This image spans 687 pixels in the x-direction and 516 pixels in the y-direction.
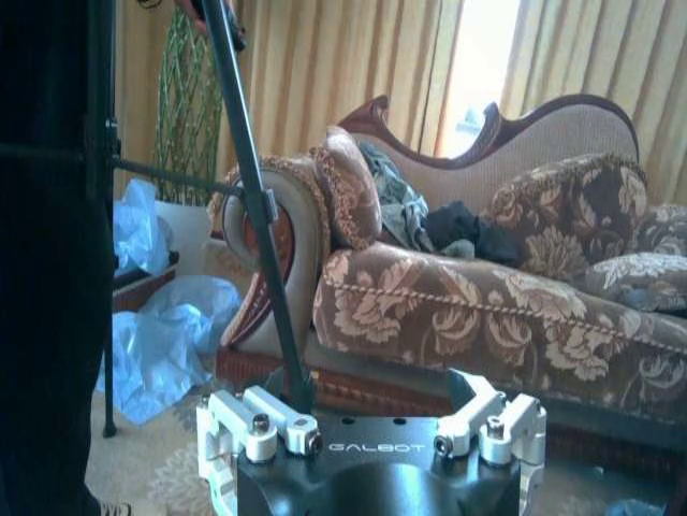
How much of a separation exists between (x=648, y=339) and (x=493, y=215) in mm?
703

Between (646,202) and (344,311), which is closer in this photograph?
(344,311)

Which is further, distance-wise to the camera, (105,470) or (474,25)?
(474,25)

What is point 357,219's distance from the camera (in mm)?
1087

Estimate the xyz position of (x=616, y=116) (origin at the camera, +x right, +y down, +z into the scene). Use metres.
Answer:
(1.438, -0.585, 1.861)

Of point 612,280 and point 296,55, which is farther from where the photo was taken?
point 296,55

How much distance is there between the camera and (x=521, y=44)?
2.309 m

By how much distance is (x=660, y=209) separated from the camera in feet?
5.290

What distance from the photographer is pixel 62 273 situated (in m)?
0.538

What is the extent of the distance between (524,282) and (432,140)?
1.424 m

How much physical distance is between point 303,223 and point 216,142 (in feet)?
3.610

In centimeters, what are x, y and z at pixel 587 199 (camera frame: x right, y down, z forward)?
(108.7, -21.4, 157.9)

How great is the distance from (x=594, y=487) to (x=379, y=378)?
77.0 centimetres

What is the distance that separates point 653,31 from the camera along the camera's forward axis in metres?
2.283

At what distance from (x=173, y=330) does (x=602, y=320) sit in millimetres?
1422

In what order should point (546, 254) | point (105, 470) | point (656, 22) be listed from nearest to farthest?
point (105, 470), point (546, 254), point (656, 22)

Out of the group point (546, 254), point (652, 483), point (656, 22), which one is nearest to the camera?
point (652, 483)

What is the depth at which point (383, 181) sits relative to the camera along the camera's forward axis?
1.616m

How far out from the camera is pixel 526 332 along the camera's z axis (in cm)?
98.7

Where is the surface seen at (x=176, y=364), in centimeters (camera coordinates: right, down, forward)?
(-60.1, 26.9, 121.7)

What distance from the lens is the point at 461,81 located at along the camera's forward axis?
7.540 feet

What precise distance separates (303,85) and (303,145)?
0.301 meters

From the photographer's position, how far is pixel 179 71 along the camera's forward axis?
1728 mm
